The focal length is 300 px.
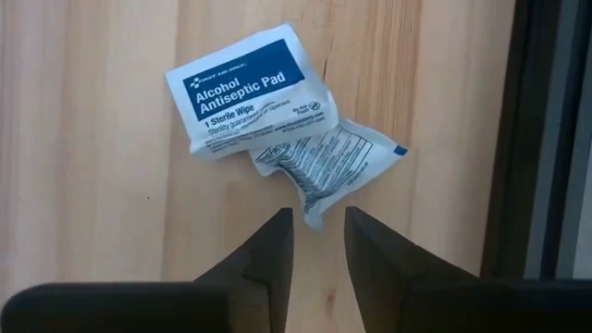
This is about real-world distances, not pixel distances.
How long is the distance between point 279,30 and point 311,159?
4.8 cm

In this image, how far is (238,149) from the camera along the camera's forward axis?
0.105 metres

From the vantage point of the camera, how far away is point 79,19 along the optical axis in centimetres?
10.1

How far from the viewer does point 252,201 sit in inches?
4.45

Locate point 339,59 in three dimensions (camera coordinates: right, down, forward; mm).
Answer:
(16, -41, 113)

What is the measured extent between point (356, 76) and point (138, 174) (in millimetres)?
88

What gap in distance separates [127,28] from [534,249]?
0.165 m

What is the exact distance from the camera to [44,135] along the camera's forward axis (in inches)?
4.04

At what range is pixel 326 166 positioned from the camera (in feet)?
0.374

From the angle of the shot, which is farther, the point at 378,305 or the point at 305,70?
the point at 305,70

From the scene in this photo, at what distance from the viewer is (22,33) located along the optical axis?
3.92 inches

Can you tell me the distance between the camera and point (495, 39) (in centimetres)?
11.9

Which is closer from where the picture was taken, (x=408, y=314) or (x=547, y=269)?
(x=408, y=314)

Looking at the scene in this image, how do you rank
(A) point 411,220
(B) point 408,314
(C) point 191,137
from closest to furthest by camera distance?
(B) point 408,314 < (C) point 191,137 < (A) point 411,220

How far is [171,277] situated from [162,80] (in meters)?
0.072

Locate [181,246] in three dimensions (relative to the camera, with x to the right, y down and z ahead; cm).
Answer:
(-4.2, 2.9, 11.1)

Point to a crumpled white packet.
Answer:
(329, 166)

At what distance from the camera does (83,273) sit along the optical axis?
0.352ft
